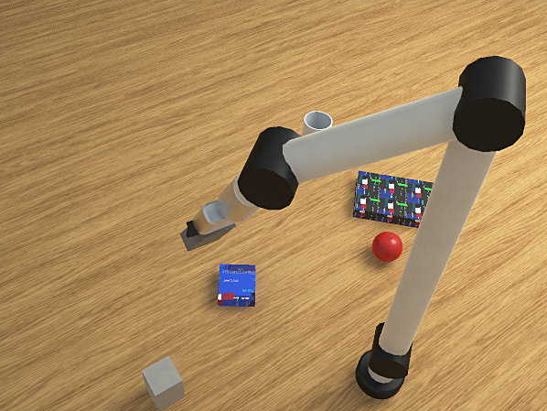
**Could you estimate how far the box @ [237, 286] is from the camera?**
Roughly 1.19 m

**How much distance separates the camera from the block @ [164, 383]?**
Roughly 0.99 m

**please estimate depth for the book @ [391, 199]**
Roughly 1.38 m

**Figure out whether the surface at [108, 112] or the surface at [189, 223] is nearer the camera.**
The surface at [189, 223]

